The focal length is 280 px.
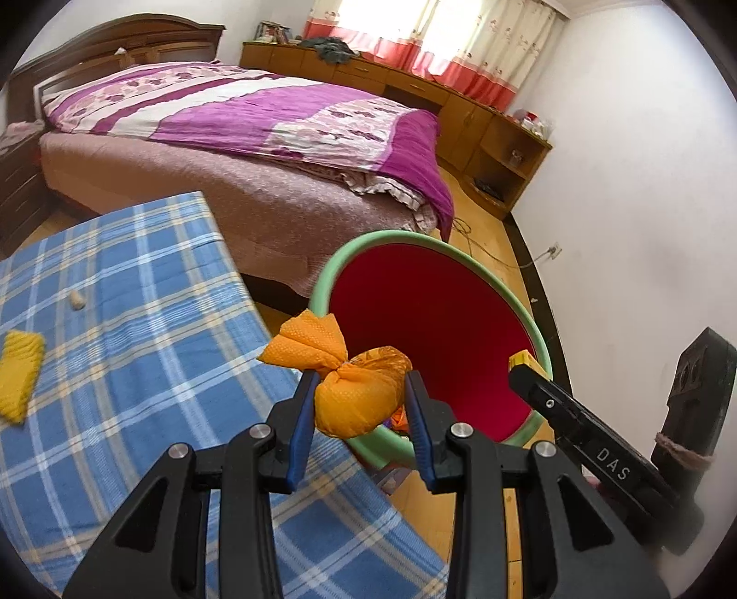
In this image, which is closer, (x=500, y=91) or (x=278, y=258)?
(x=278, y=258)

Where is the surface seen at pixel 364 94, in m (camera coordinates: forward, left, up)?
(1.536, 0.004, 1.428)

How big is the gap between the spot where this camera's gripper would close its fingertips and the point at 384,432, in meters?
0.068

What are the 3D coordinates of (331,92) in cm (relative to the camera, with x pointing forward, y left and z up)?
(127.2, 19.1, 120.2)

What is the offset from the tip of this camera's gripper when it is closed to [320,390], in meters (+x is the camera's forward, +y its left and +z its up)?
(-0.020, 0.018, 0.000)

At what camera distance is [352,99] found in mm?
1230

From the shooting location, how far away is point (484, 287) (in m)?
0.322

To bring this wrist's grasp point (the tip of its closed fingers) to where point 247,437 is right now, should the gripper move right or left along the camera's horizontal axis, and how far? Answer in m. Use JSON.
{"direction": "left", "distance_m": 0.033}

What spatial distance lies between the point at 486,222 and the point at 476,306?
6.355 feet

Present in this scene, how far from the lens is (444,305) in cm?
35.9

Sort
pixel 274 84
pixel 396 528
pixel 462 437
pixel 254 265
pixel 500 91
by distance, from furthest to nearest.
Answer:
pixel 500 91 → pixel 274 84 → pixel 254 265 → pixel 396 528 → pixel 462 437

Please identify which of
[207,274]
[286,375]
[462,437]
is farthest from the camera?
[207,274]

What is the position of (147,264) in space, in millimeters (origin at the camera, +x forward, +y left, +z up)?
(214, 212, 39)

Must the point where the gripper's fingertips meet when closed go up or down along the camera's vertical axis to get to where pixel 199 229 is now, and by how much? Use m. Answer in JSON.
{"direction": "up", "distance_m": 0.118}

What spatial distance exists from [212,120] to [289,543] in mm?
902

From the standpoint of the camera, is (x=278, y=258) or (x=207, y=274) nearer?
(x=207, y=274)

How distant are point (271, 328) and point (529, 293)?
4.727 feet

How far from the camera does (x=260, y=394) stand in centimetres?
18.4

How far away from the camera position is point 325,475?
6.32 inches

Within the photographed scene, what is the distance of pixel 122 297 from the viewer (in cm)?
18.3

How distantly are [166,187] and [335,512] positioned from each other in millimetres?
801

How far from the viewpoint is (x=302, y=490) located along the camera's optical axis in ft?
0.490

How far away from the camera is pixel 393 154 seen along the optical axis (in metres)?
0.597

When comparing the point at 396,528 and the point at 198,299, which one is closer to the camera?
the point at 396,528

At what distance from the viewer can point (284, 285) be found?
2.513 ft

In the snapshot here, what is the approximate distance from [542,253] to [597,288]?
568 mm

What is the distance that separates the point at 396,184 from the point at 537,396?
531 millimetres
